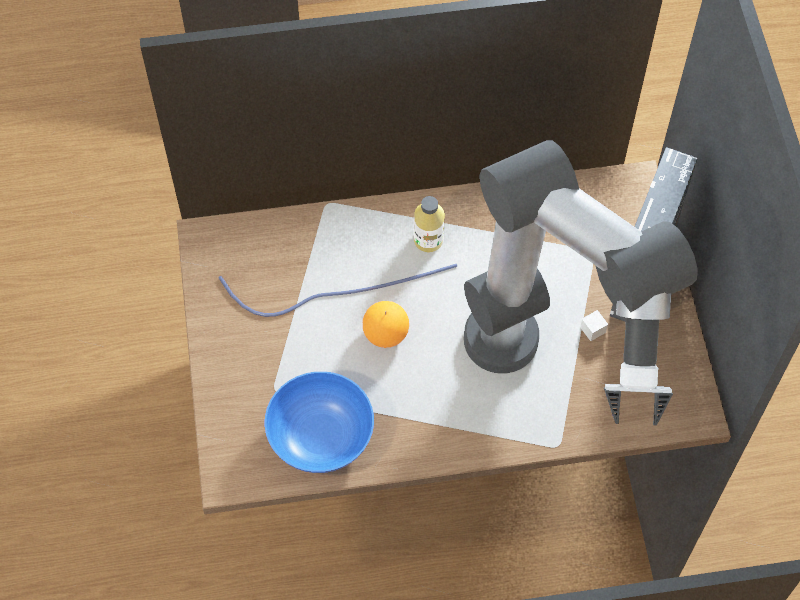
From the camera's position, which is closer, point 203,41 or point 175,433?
point 203,41

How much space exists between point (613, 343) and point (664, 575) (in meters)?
0.841

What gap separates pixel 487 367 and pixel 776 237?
0.599 metres

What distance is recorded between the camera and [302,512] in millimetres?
3507

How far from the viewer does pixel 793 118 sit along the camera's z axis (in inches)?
158.88

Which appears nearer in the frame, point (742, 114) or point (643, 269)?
point (643, 269)

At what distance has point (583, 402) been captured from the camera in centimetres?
263.2

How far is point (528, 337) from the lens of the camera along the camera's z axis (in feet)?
8.701

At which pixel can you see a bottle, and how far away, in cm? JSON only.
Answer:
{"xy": [428, 225], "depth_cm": 269.5}

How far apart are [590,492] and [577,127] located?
37.05 inches

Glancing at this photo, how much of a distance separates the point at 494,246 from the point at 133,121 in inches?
75.56

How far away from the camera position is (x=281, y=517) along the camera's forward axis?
3501 millimetres

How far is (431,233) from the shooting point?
8.910 ft

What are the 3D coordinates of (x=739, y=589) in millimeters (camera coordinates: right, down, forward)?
(527, 449, 2349)

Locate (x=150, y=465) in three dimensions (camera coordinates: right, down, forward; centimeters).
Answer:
(-58.7, 39.0, 356.2)

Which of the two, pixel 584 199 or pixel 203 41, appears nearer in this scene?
pixel 584 199

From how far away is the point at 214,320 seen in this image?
2.708m

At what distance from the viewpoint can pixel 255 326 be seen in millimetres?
2703
